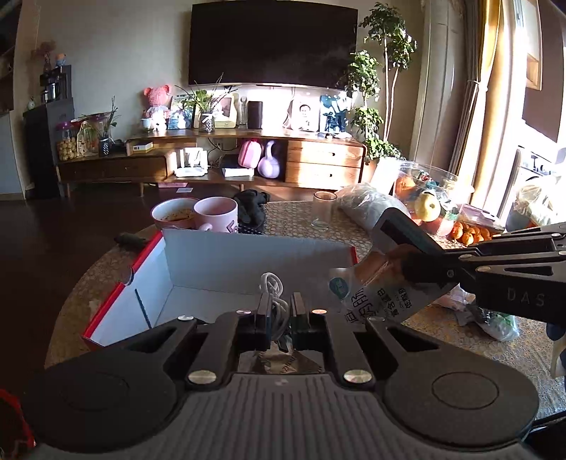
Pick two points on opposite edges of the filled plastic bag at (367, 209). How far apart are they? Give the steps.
True size ≈ 10.0 cm
Edges: (355, 223), (383, 193)
Size in the image = √((383 - 355)² + (223 - 193)²) = 41 px
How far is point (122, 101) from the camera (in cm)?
171.8
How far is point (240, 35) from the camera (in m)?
1.463
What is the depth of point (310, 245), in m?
0.359
